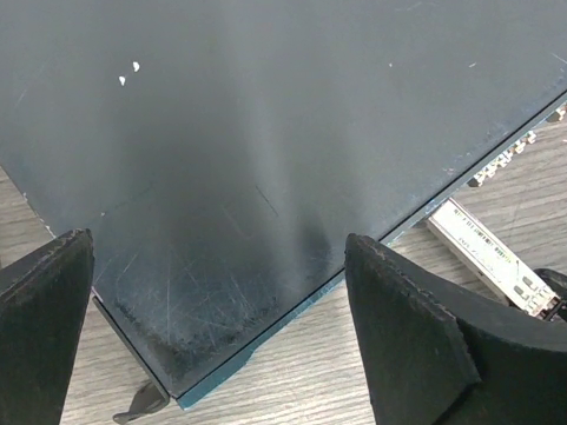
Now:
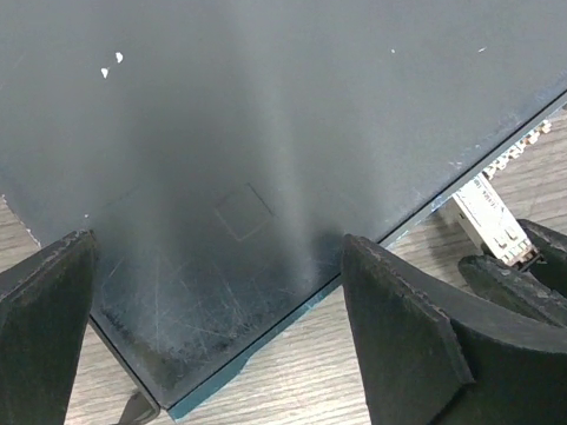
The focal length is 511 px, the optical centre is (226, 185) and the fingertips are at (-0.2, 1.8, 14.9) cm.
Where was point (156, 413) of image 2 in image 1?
[165, 402]
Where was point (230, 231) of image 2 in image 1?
[238, 230]
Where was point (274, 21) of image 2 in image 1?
[279, 36]
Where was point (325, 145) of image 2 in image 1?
[327, 151]
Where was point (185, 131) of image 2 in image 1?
[196, 136]
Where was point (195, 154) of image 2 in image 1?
[205, 158]
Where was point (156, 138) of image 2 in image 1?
[168, 142]
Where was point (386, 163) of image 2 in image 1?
[383, 168]
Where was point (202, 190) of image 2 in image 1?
[211, 191]
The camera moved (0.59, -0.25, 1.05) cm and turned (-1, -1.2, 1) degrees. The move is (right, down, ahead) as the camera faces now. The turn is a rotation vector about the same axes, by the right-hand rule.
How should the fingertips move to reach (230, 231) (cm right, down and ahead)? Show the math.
Match in image 1: (238, 230)
Lens distortion: small
Without the rotation = (238, 230) rotated by (1, 1.2, -1) degrees = (249, 221)
Shift in x = 249 - 230 = 19 px
Pixels from centre = 249 - 226 = 23 px
Depth = (focal length * move right - pixels from centre * move ahead) / shift = (511 * 0.59 - 23 * 1.05) / 19 = (301.49 - 24.15) / 19 = 277.34 / 19 = 14.6 cm
Right of the camera = (x - centre x) * depth / focal length = (230 - 226) * 14.6 / 511 = 0.1 cm
Down from the camera = (y - centre y) * depth / focal length = (231 - 185) * 14.6 / 511 = 1.3 cm
From the fingertips = (right, down, depth) - fingertips = (0.1, 1.3, 14.6) - (-0.2, 1.8, 14.9) = (0.3, -0.5, -0.3) cm
Between the fingers? yes
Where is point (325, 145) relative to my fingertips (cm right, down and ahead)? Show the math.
Match in image 1: (327, 151)
Lens distortion: small, but the parallax is too slight for a reliable depth
Estimated depth ~ 15.6 cm
Right of the camera = (x - centre x) * depth / focal length = (325 - 226) * 15.6 / 511 = 3.0 cm
Down from the camera = (y - centre y) * depth / focal length = (145 - 185) * 15.6 / 511 = -1.2 cm
From the fingertips = (right, down, depth) - fingertips = (3.0, -1.2, 15.6) - (-0.2, 1.8, 14.9) = (3.2, -3.0, 0.7) cm
Between the fingers? no
